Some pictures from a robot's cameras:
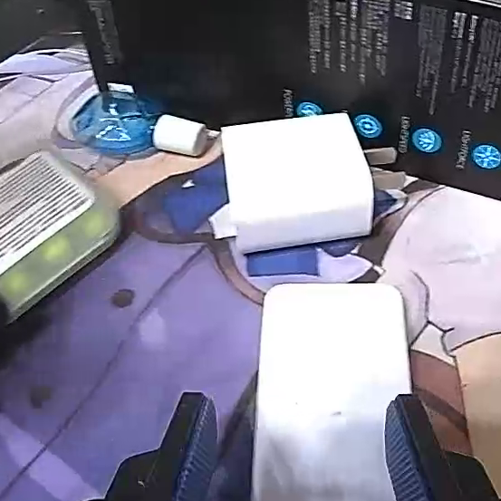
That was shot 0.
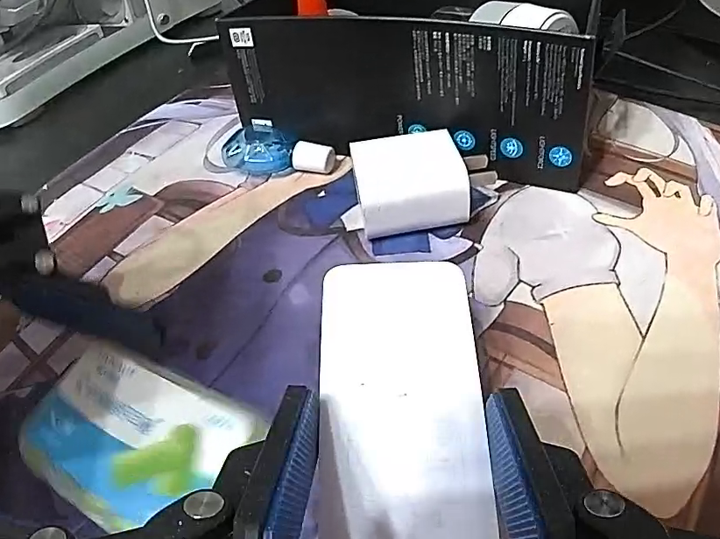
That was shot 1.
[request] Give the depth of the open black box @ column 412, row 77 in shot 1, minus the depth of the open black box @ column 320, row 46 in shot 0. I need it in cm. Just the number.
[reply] 4.6
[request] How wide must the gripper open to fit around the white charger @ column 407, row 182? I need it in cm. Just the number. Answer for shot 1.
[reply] 4.2
